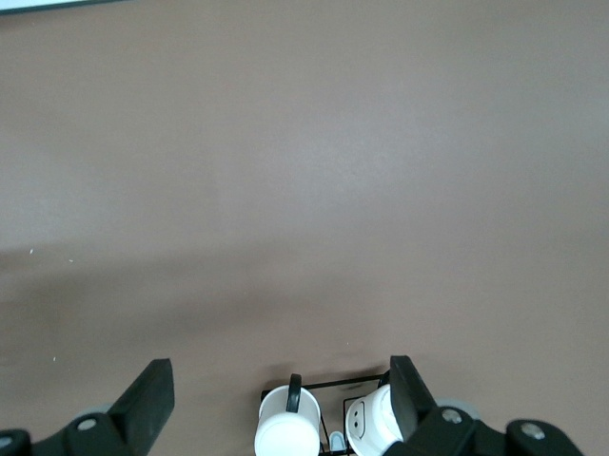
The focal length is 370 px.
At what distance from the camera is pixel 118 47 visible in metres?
0.577

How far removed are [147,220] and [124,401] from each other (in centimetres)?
52.9

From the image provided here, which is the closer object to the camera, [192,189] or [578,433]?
[192,189]

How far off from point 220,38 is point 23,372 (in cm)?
64.3

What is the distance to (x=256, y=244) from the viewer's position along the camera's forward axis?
608mm

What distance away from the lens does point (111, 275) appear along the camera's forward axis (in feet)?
1.988

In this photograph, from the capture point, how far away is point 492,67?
23.38 inches

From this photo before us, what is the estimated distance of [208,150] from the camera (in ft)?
1.947

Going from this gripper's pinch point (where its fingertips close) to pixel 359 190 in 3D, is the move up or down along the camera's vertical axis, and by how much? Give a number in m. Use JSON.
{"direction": "up", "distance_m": 0.124}

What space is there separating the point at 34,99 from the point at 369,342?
67.3cm

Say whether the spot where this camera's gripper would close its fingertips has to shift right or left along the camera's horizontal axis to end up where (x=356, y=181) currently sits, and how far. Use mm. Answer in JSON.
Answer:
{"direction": "right", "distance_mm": 92}

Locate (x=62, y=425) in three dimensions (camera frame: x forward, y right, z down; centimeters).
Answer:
(62.2, -41.7, 33.4)

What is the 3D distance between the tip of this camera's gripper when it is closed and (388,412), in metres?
0.381

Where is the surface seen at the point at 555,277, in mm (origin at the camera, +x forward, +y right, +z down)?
(626, 426, 83)

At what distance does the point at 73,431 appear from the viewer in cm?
10.1

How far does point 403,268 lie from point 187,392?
1.391 feet

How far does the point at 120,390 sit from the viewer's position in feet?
2.038

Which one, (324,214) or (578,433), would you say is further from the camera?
(578,433)

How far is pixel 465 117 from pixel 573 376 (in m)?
0.491

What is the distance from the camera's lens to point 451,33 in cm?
58.8

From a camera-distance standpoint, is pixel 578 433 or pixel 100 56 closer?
pixel 100 56

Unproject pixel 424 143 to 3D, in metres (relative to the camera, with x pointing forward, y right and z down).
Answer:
(0.602, 0.193, -0.140)

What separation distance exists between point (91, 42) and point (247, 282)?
455 millimetres

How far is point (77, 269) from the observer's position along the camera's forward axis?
603 millimetres

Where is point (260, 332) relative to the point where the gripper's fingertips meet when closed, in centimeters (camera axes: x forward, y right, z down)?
(45.7, -6.8, 11.5)
